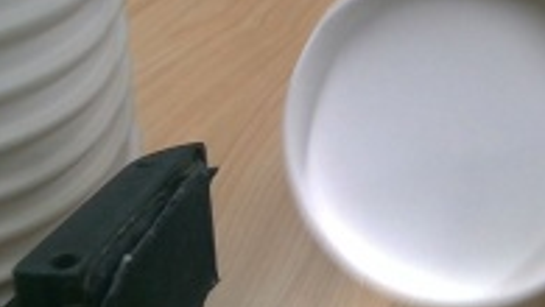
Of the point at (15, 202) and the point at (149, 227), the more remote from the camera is the point at (15, 202).
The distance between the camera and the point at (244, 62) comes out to 455 millimeters.
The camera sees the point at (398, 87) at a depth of 142 millimeters.
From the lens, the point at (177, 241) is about 89 millimeters away.
